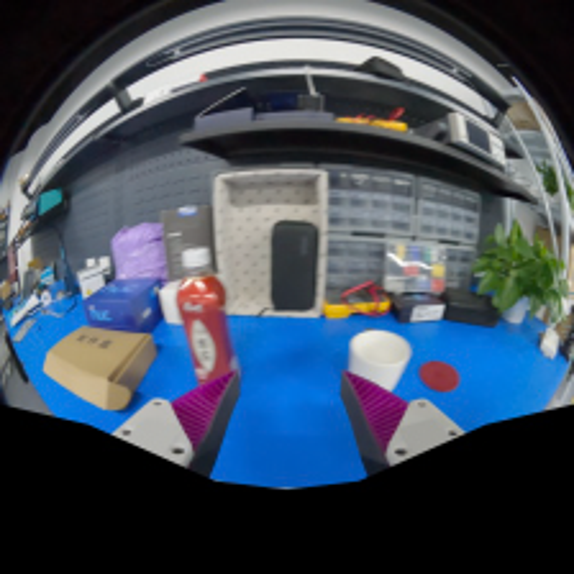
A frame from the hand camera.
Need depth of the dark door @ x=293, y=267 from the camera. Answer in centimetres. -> The camera is 51.4 centimetres from the dark door @ x=293, y=267.
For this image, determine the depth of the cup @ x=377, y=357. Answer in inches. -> Close to 12.5 inches.
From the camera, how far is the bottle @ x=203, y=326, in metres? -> Roughly 0.248 metres.
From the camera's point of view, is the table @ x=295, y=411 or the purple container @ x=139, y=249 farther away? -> Looks like the purple container.
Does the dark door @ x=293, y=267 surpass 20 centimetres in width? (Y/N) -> N
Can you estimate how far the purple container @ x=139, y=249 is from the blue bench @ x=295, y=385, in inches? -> Close to 22.3 inches.
